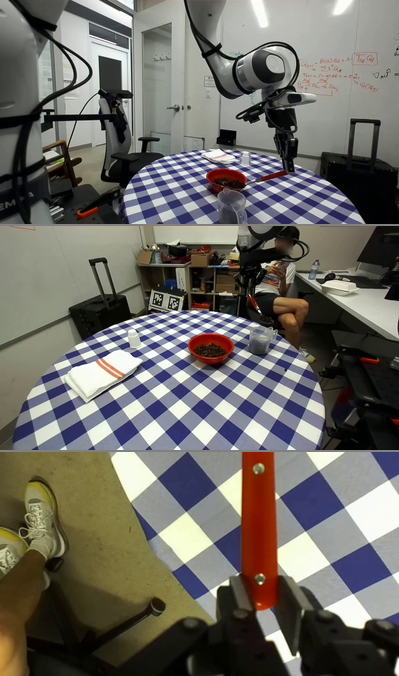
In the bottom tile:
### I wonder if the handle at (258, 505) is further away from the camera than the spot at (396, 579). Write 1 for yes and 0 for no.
0

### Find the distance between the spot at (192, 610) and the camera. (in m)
1.372 metres

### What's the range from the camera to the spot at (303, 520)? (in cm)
32.9 centimetres

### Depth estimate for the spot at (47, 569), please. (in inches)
53.5 inches

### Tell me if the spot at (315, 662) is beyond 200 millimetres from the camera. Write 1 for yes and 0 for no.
0

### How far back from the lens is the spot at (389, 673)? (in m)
0.093 metres

